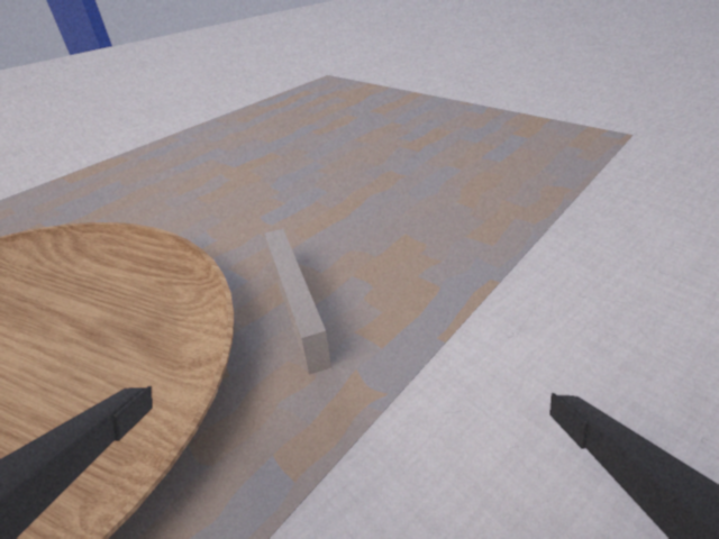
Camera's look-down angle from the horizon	39°
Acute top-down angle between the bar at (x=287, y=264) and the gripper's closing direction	70°
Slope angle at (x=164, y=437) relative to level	21°
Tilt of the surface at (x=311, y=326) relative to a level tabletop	0°
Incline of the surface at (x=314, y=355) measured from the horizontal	90°
